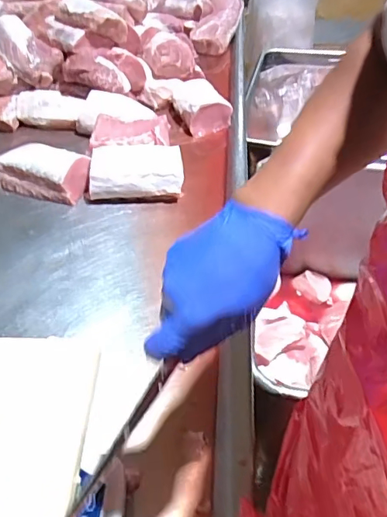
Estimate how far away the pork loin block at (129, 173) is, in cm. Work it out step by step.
Opposite edges: (88, 173), (183, 172)
Actual size: about 18.8 cm
Apparent size = sqrt((183 - 88)^2 + (173 - 172)^2) = 95 px
Focal length: about 490 px
Distance from the camera = focal length * actual size / apparent size = 490 * 18.8 / 95 = 97.0 cm
